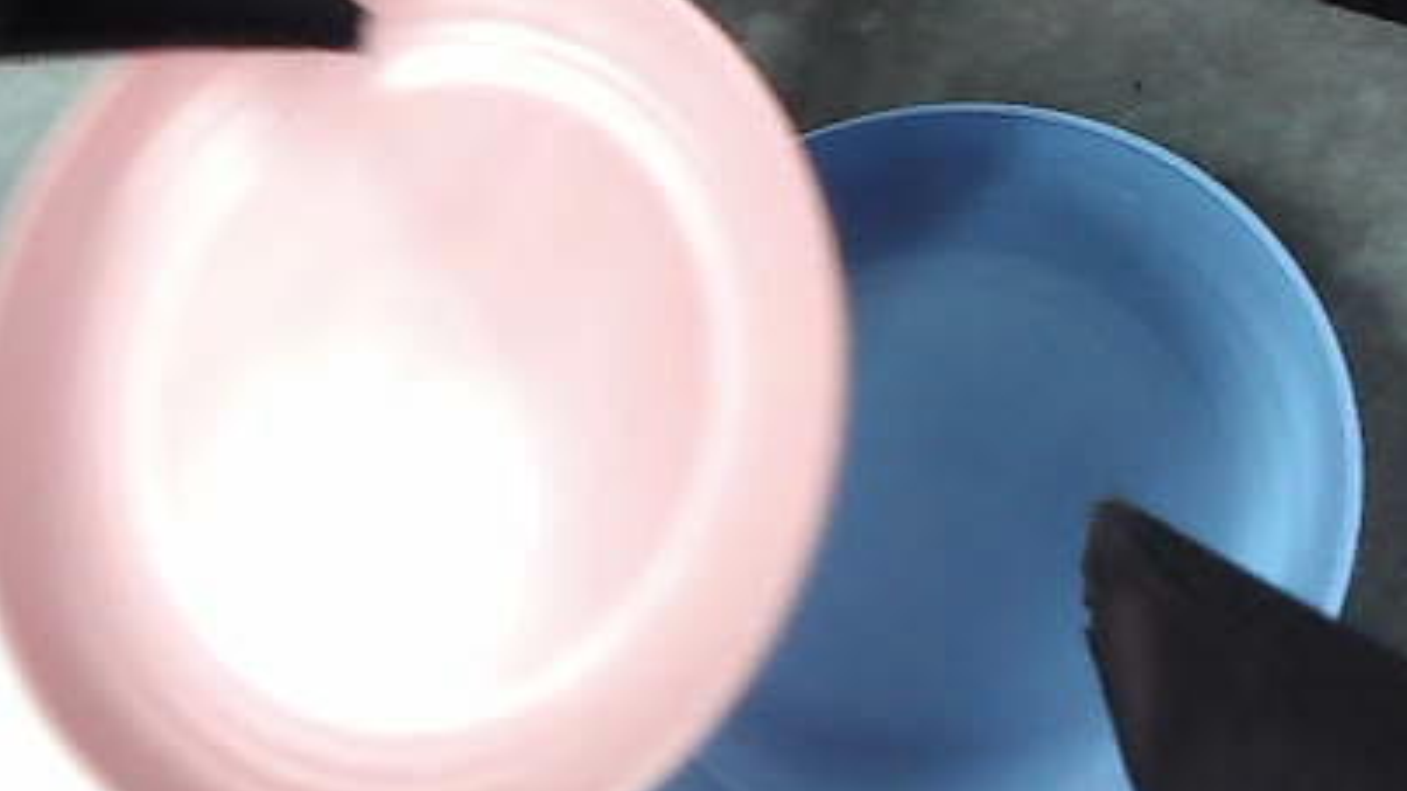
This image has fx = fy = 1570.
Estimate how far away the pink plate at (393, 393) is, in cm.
30.4
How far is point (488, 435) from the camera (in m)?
0.327
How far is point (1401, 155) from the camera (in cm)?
37.1
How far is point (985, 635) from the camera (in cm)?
35.1
